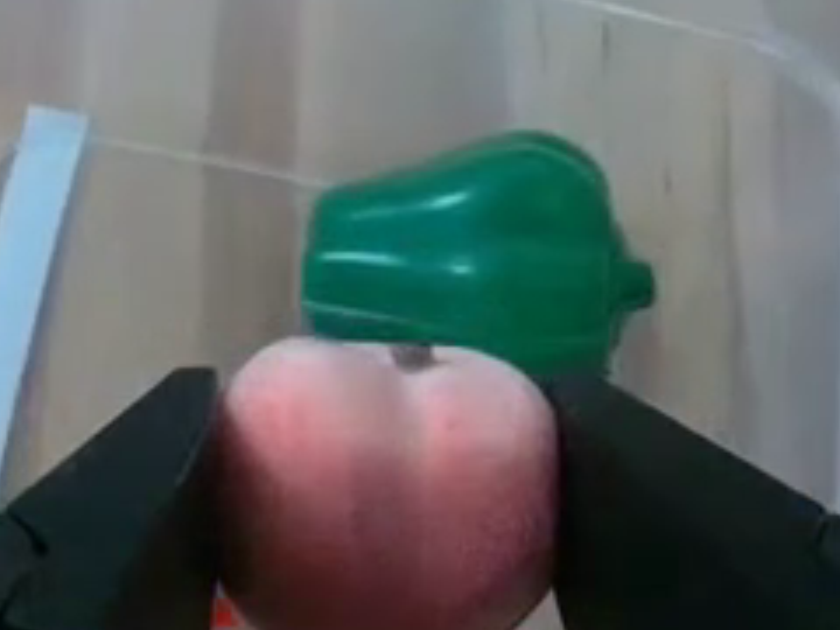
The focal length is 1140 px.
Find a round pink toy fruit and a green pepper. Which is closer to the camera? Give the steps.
Round pink toy fruit: at (383, 442), depth: about 9.2 cm
Green pepper: at (463, 253), depth: about 17.9 cm
Compare the depths: 9.2 < 17.9
Answer: round pink toy fruit
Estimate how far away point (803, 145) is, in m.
0.235
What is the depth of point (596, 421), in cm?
9.2
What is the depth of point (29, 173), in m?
0.221
